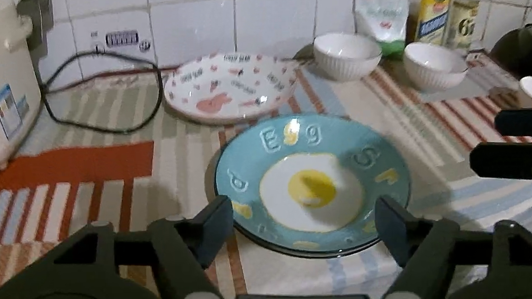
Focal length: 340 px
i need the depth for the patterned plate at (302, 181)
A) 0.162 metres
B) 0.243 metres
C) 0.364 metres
C
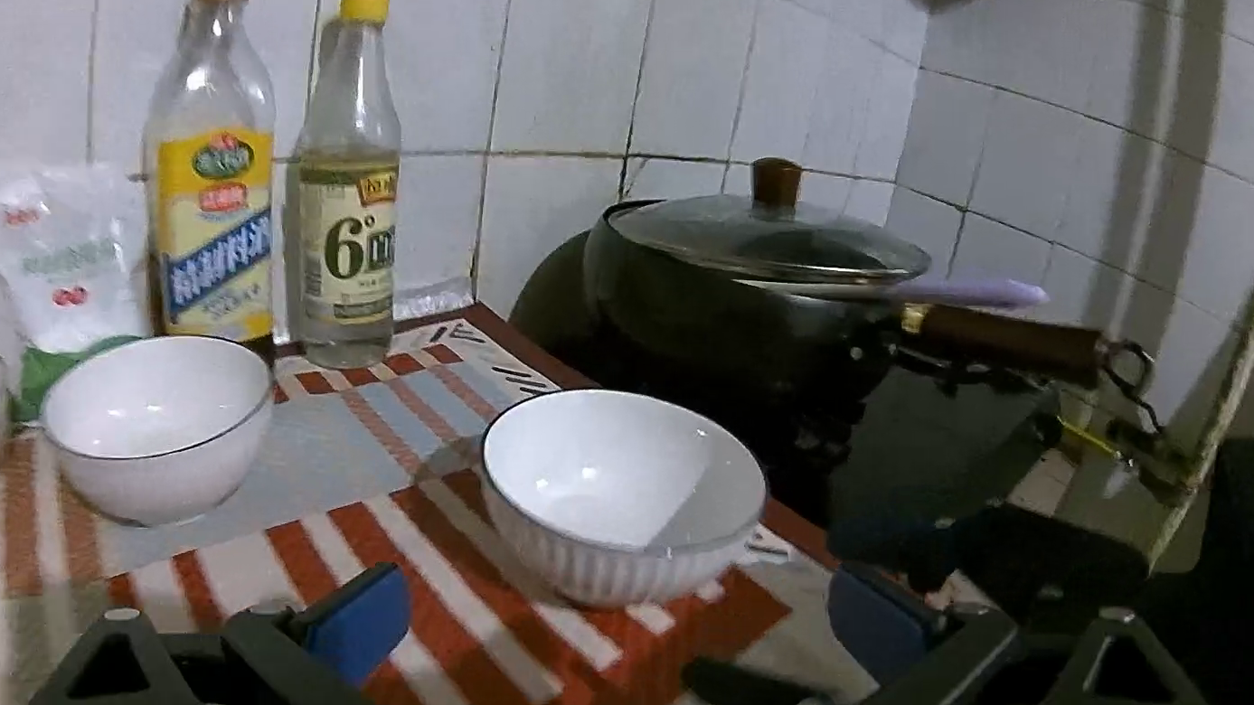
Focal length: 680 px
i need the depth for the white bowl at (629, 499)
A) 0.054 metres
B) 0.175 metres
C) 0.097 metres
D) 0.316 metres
D
